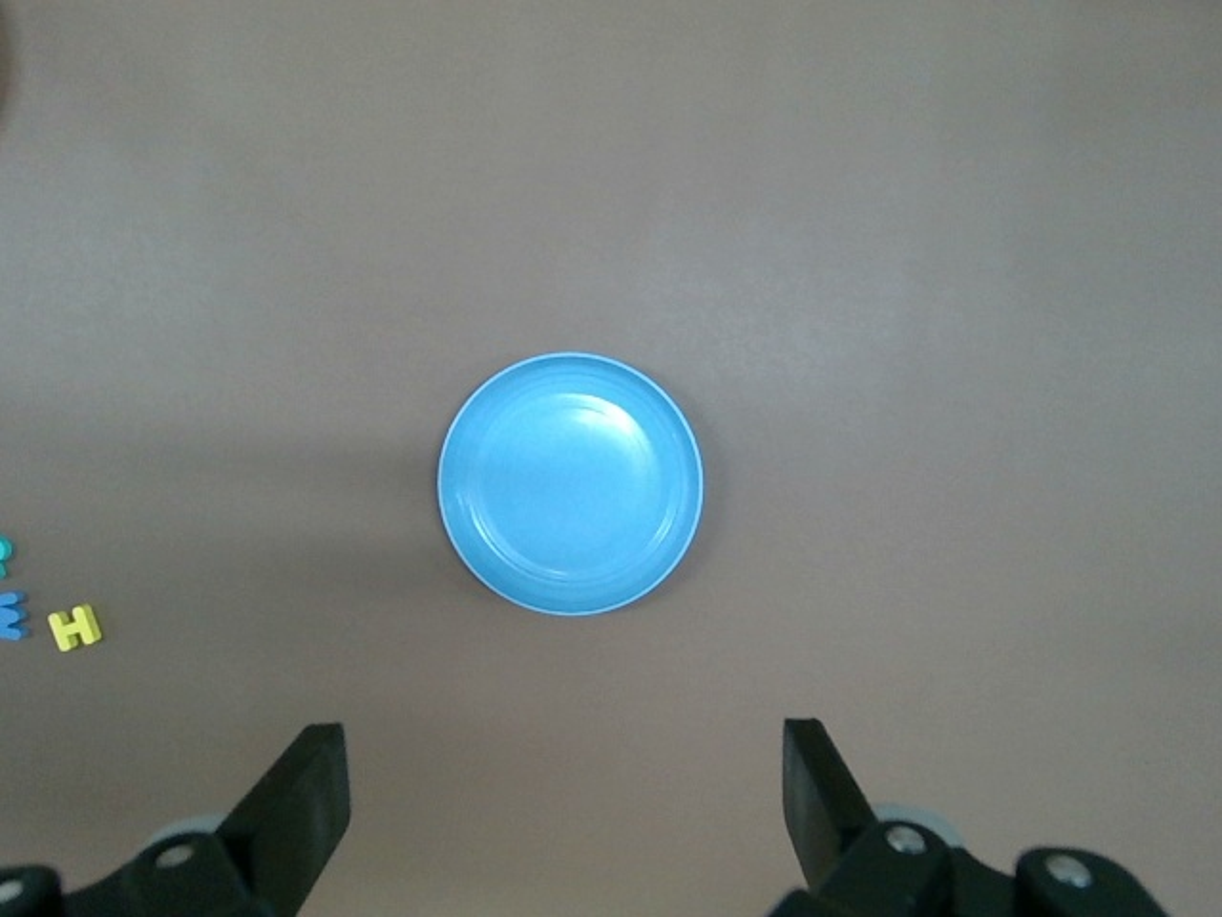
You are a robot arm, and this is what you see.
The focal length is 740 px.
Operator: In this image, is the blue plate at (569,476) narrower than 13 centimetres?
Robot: no
